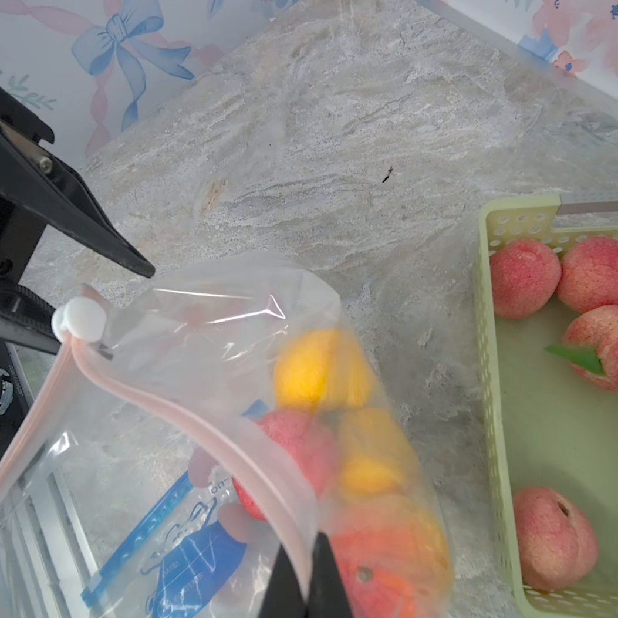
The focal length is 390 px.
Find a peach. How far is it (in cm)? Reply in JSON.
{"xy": [559, 551], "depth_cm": 26.8}
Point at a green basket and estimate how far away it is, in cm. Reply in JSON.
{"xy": [574, 438], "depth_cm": 34.1}
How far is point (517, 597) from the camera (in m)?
0.247
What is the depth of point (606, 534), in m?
0.314
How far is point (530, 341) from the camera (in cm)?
37.4
